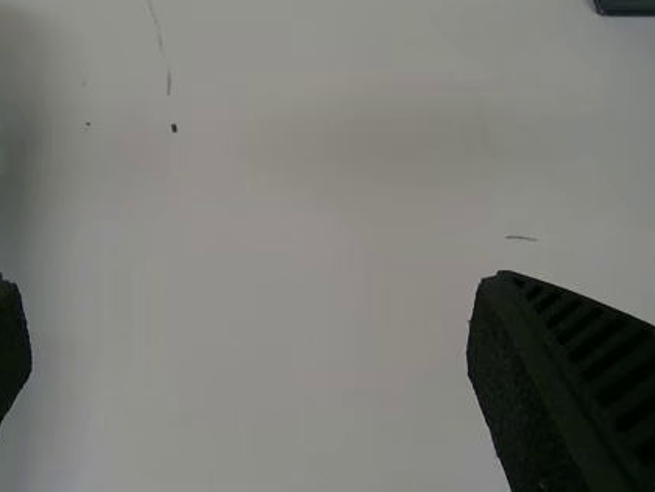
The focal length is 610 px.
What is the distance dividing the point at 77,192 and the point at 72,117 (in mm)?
55

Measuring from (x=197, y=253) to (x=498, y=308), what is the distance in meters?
0.311

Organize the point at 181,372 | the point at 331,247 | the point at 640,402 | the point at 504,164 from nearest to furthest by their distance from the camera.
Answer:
the point at 640,402 < the point at 181,372 < the point at 331,247 < the point at 504,164

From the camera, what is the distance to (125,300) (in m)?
0.377

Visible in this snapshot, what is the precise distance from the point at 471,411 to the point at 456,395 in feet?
0.045

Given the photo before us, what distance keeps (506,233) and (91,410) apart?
29.9cm

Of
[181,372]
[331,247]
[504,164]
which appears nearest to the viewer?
[181,372]

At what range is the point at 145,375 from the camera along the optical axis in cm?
36.6

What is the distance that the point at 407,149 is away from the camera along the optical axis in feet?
1.458

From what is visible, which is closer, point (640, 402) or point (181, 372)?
point (640, 402)

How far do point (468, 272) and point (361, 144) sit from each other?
117mm

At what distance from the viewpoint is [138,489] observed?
34.7 centimetres

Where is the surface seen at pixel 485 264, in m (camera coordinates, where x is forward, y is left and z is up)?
(0.429, -0.109, -0.013)

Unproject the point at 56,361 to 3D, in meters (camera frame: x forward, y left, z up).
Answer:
(0.359, 0.164, -0.070)

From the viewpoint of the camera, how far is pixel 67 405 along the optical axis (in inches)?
13.92

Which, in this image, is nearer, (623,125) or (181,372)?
(181,372)

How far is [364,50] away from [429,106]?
2.59 inches

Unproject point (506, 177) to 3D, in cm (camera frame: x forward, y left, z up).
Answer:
(45.2, -13.0, 5.0)

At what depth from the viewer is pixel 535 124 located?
0.470 metres

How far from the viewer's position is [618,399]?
0.277ft

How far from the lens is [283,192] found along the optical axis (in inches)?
16.43

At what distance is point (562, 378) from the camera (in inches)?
3.44

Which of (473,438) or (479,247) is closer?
(473,438)
